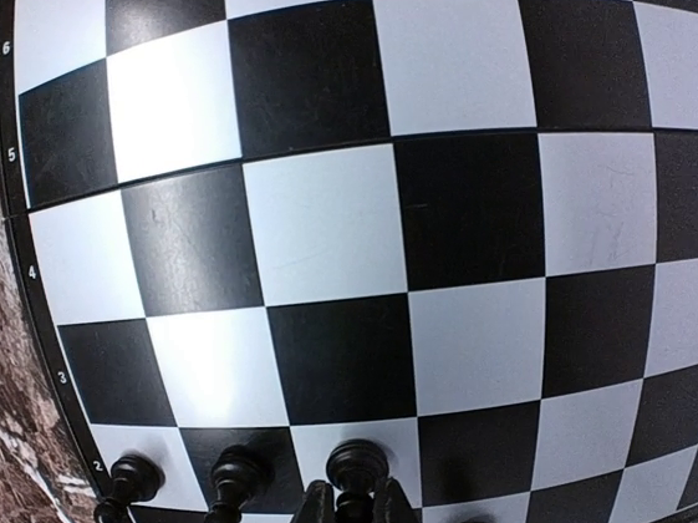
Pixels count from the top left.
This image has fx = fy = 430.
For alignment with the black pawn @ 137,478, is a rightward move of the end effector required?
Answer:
no
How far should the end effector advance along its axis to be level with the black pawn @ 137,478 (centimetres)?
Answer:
0.6
